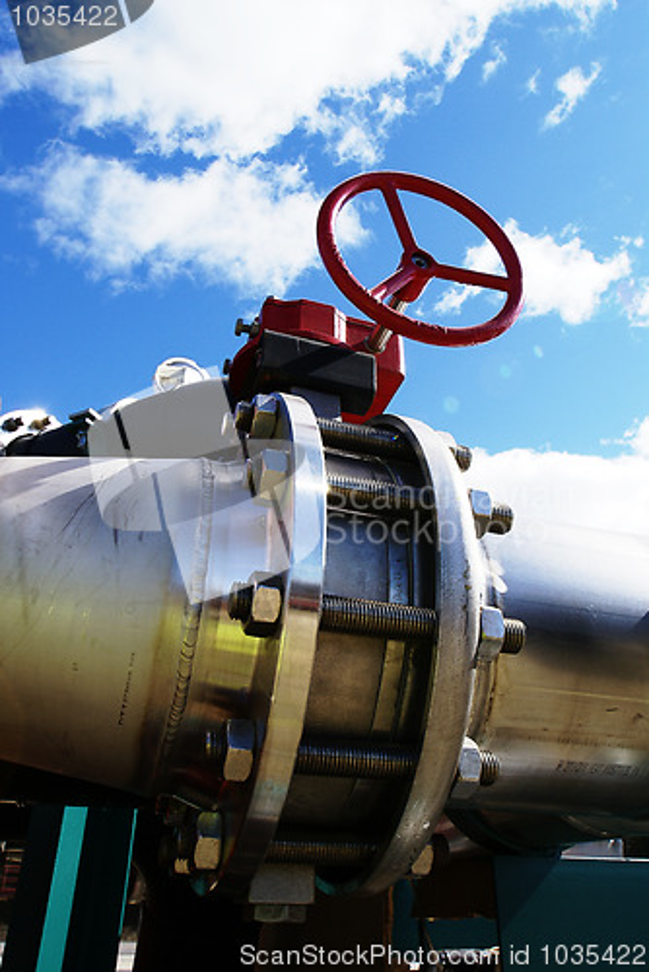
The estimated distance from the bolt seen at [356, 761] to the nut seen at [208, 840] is 10.7 cm.
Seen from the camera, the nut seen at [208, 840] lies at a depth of 63.3 cm.
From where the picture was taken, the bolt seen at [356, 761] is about 62.9 cm away.
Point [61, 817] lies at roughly 104.2 cm from the camera.
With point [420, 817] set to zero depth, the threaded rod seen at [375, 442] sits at 9.9 cm.
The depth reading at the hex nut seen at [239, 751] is 59.9 cm.
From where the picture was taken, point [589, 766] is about 72.0 cm away.
